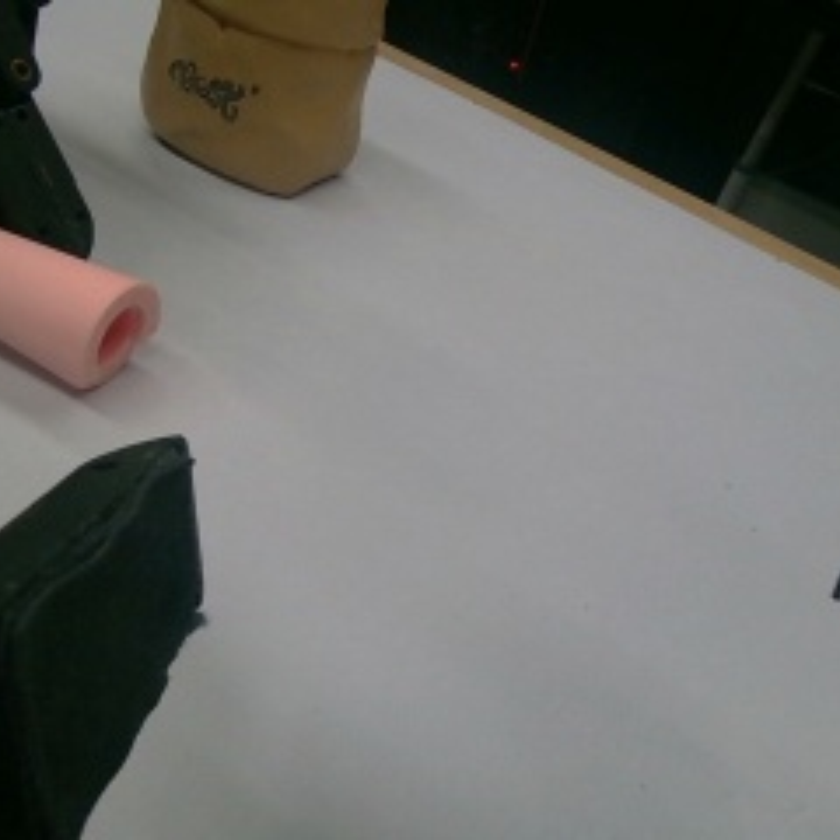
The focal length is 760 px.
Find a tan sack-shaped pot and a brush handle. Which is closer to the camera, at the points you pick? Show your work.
Tan sack-shaped pot: at (257, 64), depth ≈ 26.4 cm
Brush handle: at (68, 309), depth ≈ 17.4 cm
Comparison: 17.4 < 26.4
Answer: brush handle
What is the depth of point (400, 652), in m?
0.157
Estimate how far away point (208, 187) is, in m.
0.286
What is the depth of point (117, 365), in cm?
19.1
